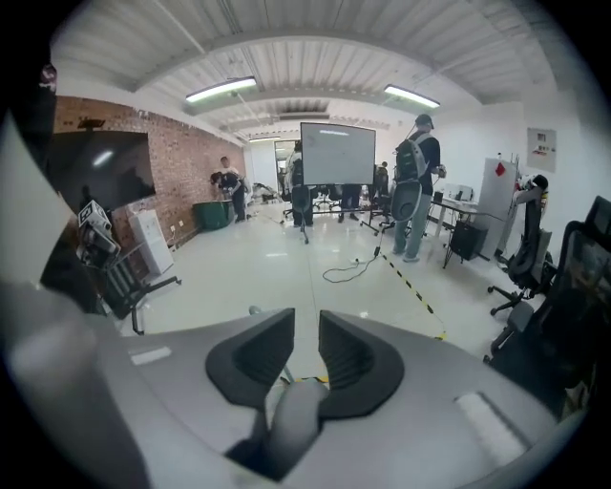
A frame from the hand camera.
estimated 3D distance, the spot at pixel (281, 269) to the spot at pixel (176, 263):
1.74 m
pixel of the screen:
(335, 153)
